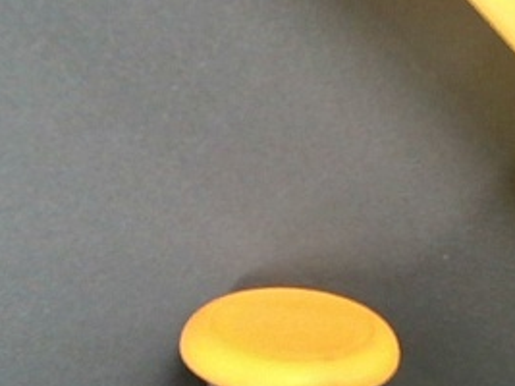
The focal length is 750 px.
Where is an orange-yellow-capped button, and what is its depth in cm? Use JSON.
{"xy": [286, 352], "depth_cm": 12.8}
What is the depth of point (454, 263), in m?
0.156
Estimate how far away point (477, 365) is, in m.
0.163
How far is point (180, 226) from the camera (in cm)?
14.7
